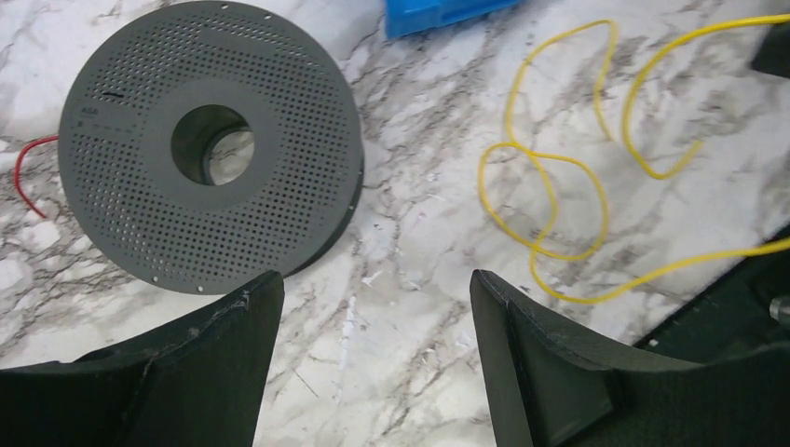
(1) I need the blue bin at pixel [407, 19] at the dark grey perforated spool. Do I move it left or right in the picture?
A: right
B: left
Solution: B
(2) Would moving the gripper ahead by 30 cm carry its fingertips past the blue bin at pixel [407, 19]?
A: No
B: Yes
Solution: B
